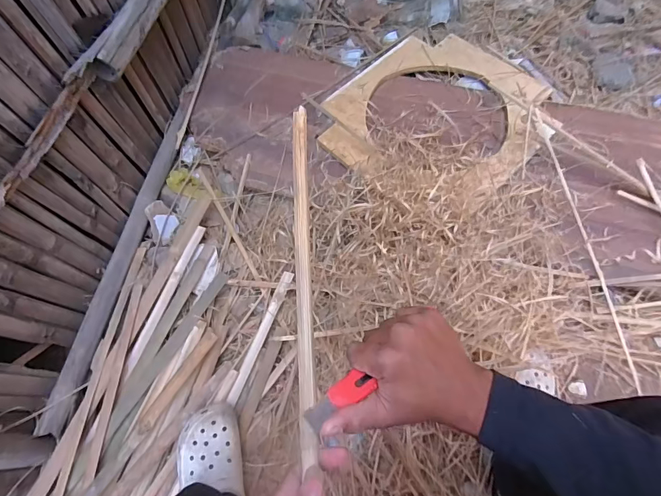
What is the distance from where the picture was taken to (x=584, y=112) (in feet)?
2.884

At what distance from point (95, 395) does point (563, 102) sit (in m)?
1.190

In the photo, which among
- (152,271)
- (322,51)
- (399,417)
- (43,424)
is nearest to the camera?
(399,417)

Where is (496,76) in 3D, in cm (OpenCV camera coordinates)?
(40.0, -41.8, 94.3)

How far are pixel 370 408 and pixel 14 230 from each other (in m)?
0.640

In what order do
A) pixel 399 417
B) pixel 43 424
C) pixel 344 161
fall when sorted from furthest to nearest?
pixel 344 161 → pixel 43 424 → pixel 399 417

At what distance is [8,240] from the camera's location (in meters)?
0.595

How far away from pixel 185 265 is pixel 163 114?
1.378 feet

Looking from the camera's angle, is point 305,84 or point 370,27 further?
point 370,27

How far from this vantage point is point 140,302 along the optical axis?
2.479 feet

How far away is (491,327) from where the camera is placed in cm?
67.5

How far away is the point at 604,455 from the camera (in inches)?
11.73

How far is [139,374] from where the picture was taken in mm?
720

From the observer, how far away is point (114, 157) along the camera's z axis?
79.6 cm

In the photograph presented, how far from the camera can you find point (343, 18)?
111.1cm

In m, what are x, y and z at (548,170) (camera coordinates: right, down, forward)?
(0.457, -0.167, 0.841)

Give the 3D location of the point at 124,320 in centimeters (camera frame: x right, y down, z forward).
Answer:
(-40.5, 14.1, 74.3)

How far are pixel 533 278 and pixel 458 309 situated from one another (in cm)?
13.9

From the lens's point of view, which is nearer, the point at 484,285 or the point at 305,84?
the point at 484,285

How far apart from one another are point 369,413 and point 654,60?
3.922 feet

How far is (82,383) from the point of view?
704 millimetres

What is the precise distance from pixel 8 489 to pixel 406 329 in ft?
2.338

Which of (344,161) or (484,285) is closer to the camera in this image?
(484,285)
